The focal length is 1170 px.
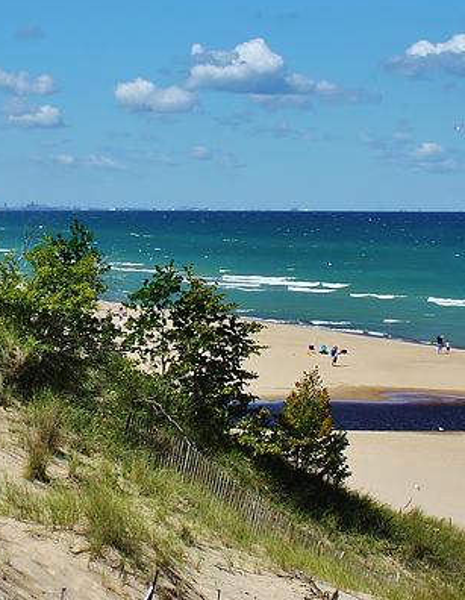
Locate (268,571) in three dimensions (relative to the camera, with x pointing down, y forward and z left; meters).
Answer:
(3.03, 12.99, -0.41)

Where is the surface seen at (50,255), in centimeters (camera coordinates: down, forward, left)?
(-68, 1795, 279)

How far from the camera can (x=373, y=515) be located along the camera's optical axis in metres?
18.7

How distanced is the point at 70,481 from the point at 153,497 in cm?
104

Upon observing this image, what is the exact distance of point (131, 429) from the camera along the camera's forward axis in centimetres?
1593

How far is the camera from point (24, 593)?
30.8 ft

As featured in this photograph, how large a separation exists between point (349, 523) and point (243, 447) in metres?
2.01

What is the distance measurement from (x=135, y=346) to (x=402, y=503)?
12.0 m

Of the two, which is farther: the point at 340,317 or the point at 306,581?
the point at 340,317

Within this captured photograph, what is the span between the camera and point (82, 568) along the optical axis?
34.1 feet

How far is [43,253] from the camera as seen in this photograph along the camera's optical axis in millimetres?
17979

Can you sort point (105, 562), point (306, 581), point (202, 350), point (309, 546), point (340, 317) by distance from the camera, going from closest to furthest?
point (105, 562) → point (306, 581) → point (309, 546) → point (202, 350) → point (340, 317)

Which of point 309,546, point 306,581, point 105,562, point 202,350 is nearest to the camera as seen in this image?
point 105,562

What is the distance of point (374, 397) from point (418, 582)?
28218 millimetres

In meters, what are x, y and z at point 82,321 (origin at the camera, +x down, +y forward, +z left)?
(0.33, 17.24, 2.21)

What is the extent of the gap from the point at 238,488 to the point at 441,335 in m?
50.5

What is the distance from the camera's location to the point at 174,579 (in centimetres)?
1114

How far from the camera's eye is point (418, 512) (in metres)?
20.5

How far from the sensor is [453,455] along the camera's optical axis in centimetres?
3533

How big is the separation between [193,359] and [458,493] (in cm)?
1399

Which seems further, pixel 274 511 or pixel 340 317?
pixel 340 317

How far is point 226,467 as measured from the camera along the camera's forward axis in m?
17.2
